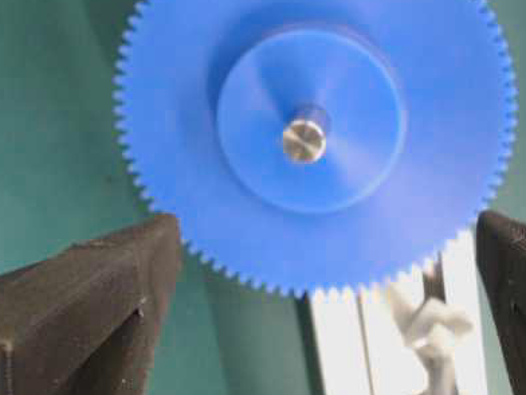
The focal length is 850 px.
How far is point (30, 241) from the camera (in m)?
0.319
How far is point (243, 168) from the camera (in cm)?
24.8
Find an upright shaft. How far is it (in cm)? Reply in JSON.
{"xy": [303, 133], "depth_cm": 22.8}
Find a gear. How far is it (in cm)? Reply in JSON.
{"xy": [316, 22], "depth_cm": 24.0}
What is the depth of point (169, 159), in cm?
25.7
